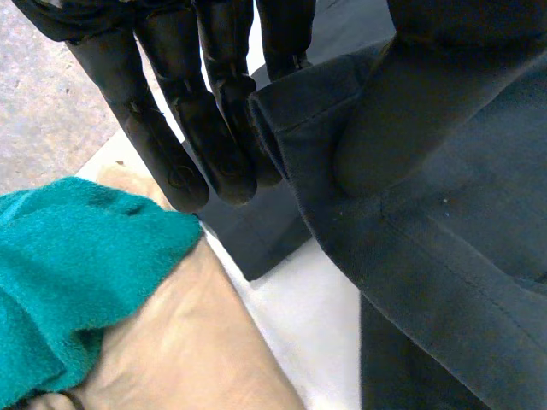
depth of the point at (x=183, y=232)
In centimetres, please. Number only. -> 30.5
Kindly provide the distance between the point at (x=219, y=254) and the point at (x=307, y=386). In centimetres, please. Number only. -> 13.9
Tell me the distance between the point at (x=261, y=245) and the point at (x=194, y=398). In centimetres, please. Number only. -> 12.3
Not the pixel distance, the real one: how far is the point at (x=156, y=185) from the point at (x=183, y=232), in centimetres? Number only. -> 12.0
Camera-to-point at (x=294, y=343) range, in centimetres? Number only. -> 22.8
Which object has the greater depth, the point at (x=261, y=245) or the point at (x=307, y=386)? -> point at (x=261, y=245)
